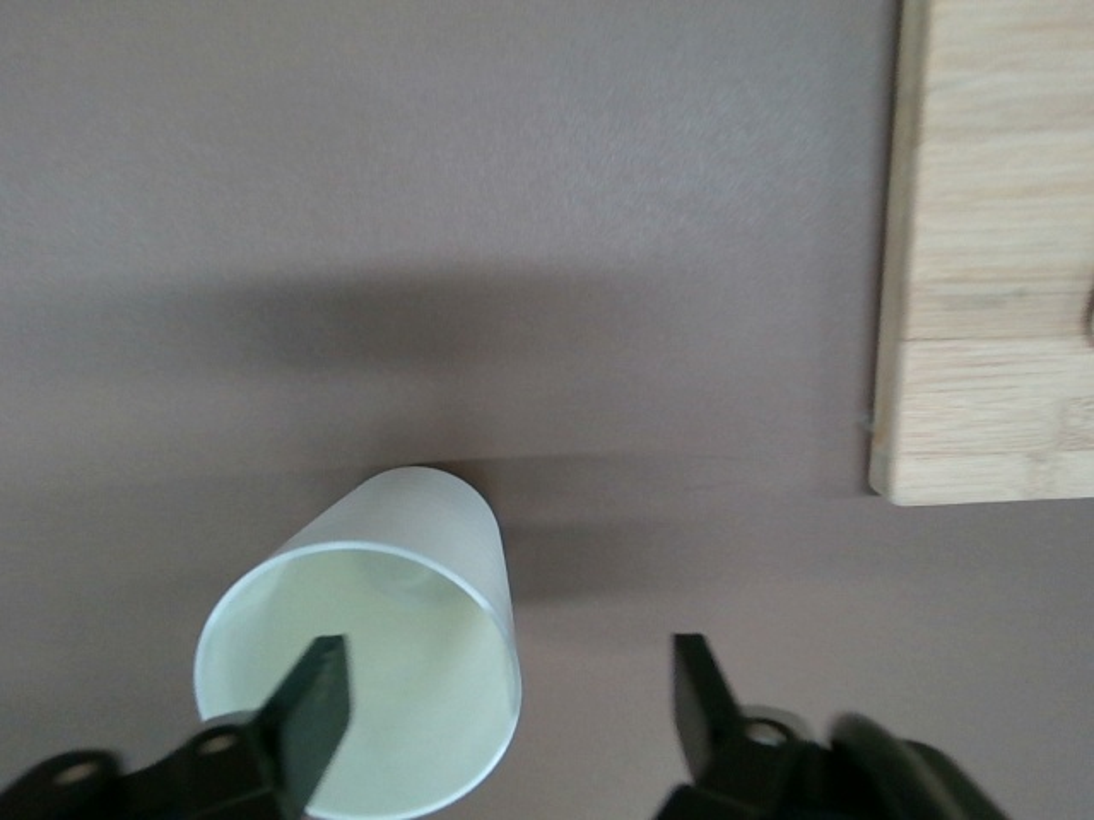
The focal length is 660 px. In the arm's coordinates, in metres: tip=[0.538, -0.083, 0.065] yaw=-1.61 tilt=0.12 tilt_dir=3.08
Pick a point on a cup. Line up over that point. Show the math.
Cup: pixel (368, 648)
Spot straight below the gripper: (507, 653)
Gap right in the picture: about -0.045 m
Gap up in the picture: about -0.021 m
Picture right, in the arm's axes = (cos(yaw), sin(yaw)) = (cos(-1.61), sin(-1.61)) = (-0.039, -0.999)
Picture up, in the arm's axes = (-sin(yaw), cos(yaw)) = (0.999, -0.039)
Move = gap right * picture right + gap up * picture up = -0.045 * (-0.039, -0.999) + (-0.021) * (0.999, -0.039) = (-0.019, 0.046) m
Goal = tip + move = (0.538, -0.083) + (-0.019, 0.046) = (0.519, -0.037) m
Length of the move = sqrt((-0.019)^2 + 0.046^2) = 0.050 m
Lined up to begin with (within 0.02 m)? 0.050 >= 0.02, so no
